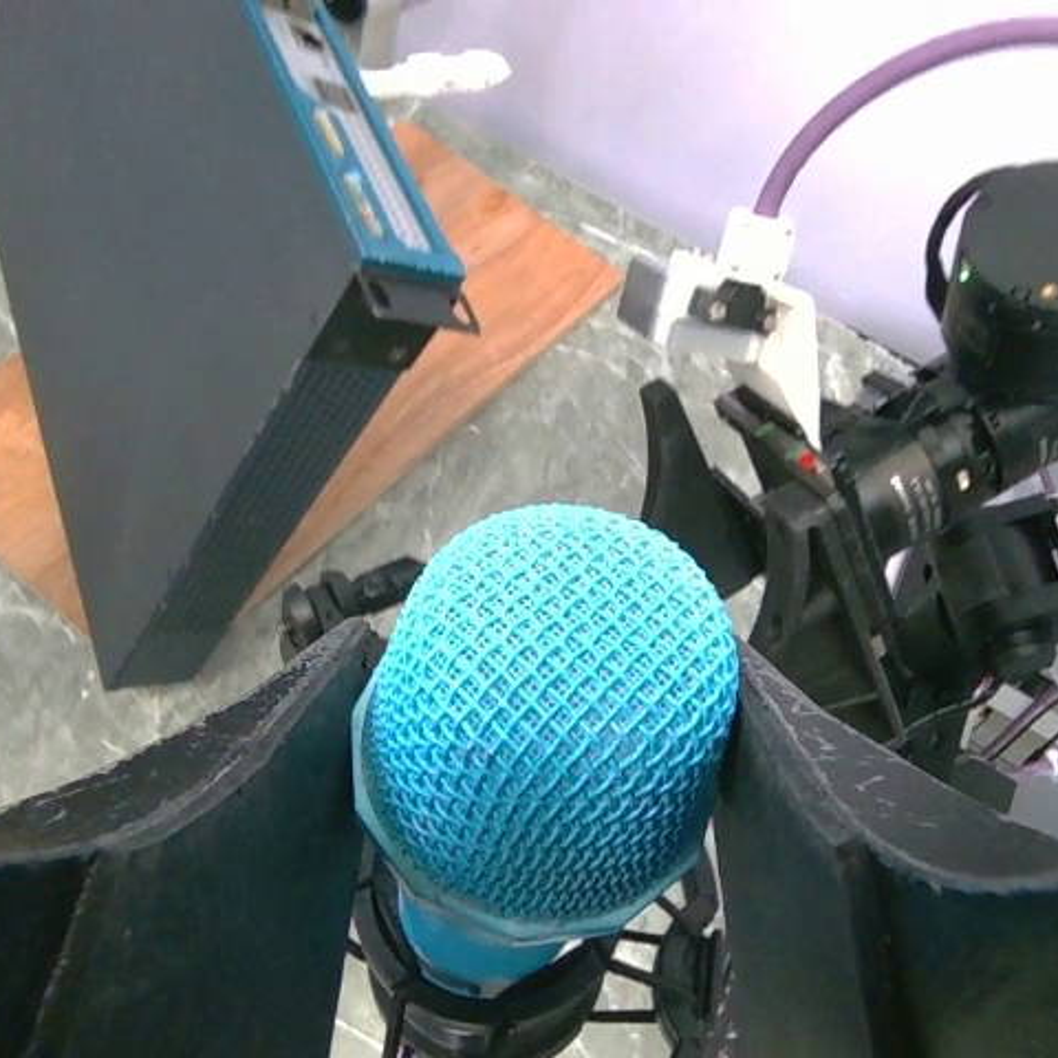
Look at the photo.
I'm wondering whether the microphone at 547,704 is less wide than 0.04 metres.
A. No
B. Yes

A

